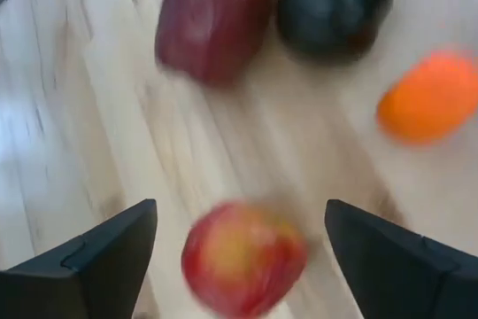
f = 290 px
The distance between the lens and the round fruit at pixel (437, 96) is 114mm.
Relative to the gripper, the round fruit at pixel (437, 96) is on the right.
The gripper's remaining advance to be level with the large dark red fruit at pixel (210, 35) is 68mm.
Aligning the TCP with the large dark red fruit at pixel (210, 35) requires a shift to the left.
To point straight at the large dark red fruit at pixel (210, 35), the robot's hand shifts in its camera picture up.
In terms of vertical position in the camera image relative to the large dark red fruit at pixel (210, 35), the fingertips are further down.
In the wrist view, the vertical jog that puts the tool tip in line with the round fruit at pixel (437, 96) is 41mm up.
